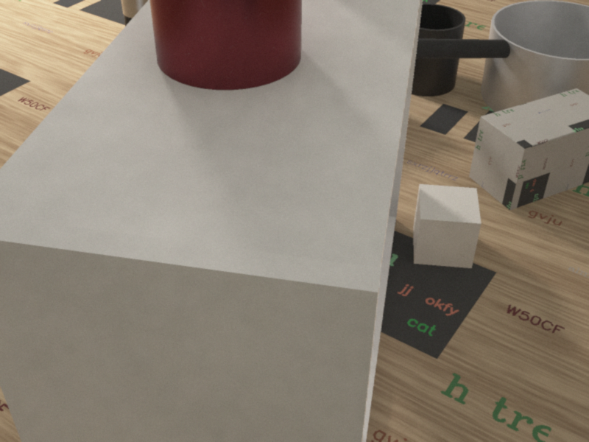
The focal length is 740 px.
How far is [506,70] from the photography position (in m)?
0.875

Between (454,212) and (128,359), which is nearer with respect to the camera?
(128,359)

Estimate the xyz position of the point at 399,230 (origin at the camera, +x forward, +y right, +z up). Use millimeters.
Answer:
(736, 105, -9)

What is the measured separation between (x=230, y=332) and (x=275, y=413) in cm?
4.7

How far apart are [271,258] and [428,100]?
72.6 cm

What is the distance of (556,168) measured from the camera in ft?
2.483

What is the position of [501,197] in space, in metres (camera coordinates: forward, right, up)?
(0.767, 0.215, 0.025)

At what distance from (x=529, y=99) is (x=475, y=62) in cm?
17.3

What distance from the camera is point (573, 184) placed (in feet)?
2.591

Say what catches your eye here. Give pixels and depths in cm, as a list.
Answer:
- box (533, 149): 72.0 cm
- pot (520, 65): 85.5 cm
- block (446, 225): 66.5 cm

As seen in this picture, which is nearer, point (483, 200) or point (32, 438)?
point (32, 438)

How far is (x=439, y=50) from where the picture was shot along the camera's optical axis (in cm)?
81.5

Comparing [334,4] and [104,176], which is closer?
[104,176]

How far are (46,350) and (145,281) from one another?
67 millimetres

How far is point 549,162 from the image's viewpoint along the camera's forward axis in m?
0.746

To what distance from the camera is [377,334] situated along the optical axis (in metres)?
0.610

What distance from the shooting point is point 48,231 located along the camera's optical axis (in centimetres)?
26.5

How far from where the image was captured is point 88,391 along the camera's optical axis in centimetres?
30.9
